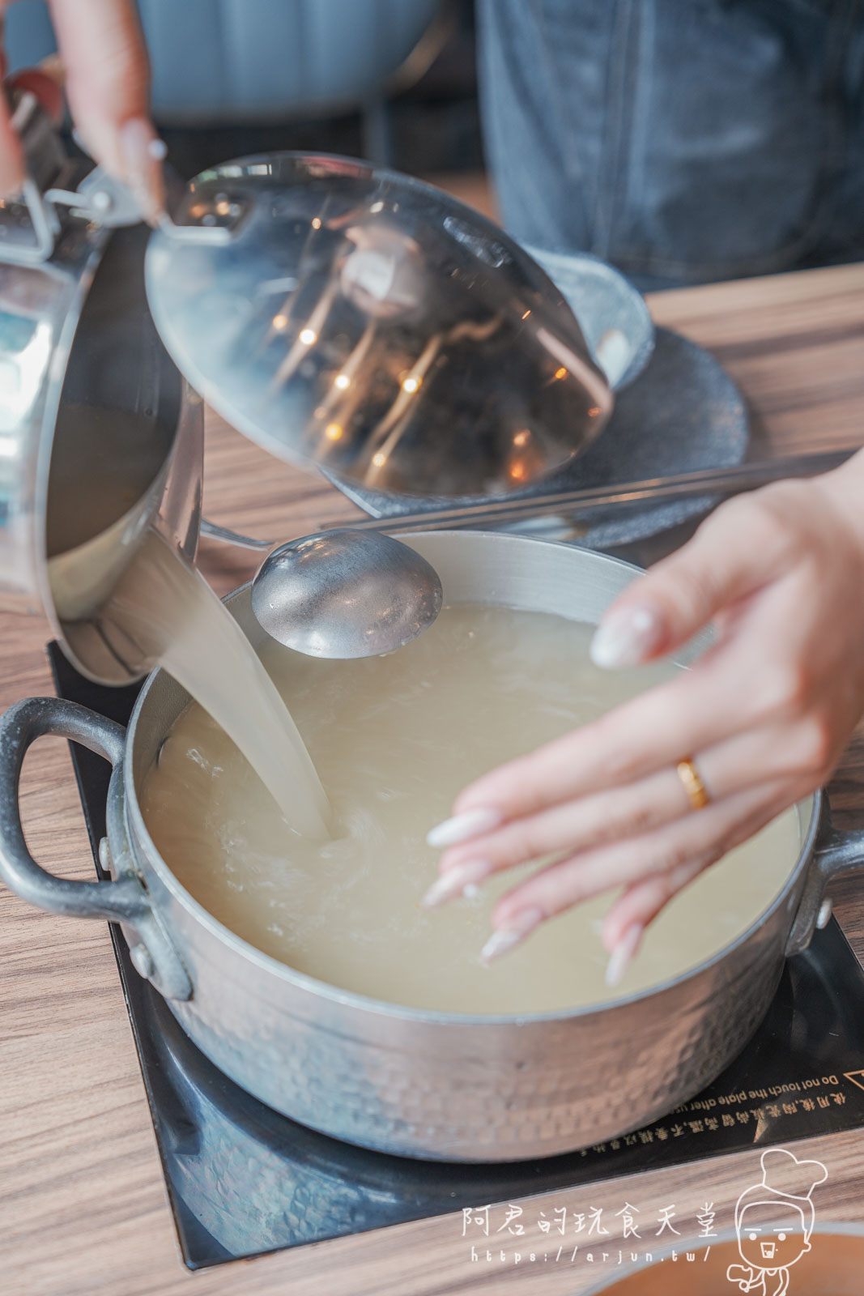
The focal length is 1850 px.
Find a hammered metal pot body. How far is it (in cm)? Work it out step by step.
Location: (430, 1050)
Edge pixels: (109, 812), (705, 1081)
Size in pixels = sqrt((705 - 109)**2 + (1081 - 812)**2) = 654 px
Physical size ~ 23.2 cm
Depth = focal length * physical size / size in pixels = 1850 * 23.2 / 654 = 65.6 cm
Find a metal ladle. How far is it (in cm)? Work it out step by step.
Location: (404, 585)
Edge pixels: (254, 611), (844, 450)
Size in pixels = sqrt((844 - 254)**2 + (611 - 450)**2) = 612 px
Physical size ~ 26.8 cm
Depth = focal length * physical size / size in pixels = 1850 * 26.8 / 612 = 81.0 cm
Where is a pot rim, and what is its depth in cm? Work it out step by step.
Location: (414, 1011)
Edge pixels: (138, 840), (792, 918)
Size in pixels = sqrt((792 - 138)**2 + (918 - 840)**2) = 659 px
Physical size ~ 22.4 cm
Depth = focal length * physical size / size in pixels = 1850 * 22.4 / 659 = 62.9 cm
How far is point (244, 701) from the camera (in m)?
0.765
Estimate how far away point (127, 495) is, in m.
0.698
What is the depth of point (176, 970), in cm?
68.1
